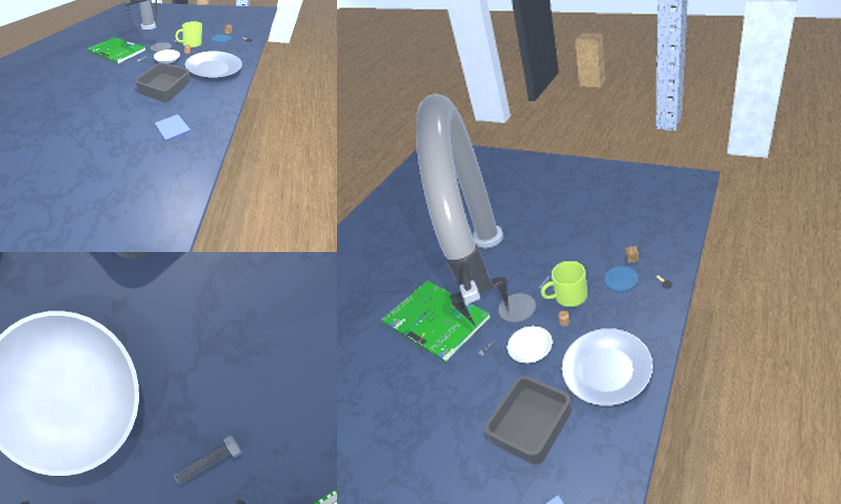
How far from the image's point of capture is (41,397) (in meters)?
0.286

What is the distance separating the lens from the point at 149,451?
0.952 feet

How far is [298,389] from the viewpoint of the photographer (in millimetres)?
278

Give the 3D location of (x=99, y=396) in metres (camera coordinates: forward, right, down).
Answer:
(0.283, -0.048, 0.013)

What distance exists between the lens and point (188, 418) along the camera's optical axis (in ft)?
0.936

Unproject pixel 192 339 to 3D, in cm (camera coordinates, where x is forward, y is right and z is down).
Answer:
(27.8, 1.6, -2.7)

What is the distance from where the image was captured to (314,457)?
0.283 metres

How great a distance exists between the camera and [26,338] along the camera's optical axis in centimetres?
27.1

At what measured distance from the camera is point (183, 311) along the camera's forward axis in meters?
0.276

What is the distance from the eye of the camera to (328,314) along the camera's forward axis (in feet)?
0.885

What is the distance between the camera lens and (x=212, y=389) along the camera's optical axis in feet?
0.924
